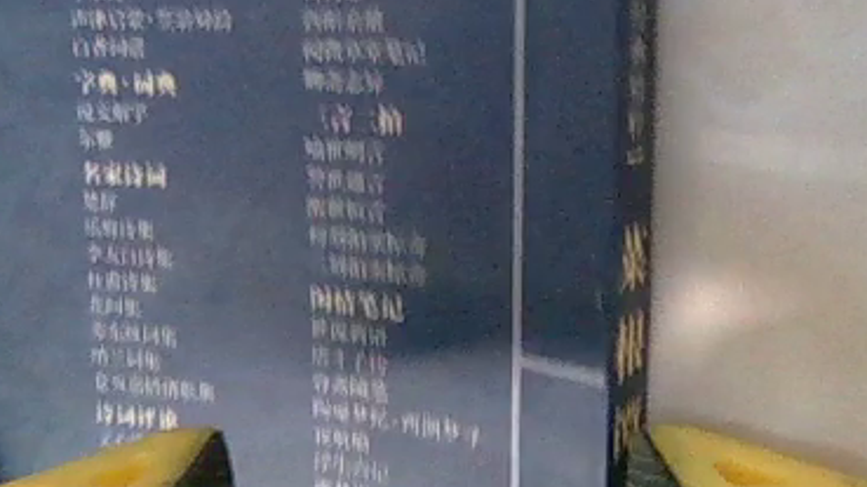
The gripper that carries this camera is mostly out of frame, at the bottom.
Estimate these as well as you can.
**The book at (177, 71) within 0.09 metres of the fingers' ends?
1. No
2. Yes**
2

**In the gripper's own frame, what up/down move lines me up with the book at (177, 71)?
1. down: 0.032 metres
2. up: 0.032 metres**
2

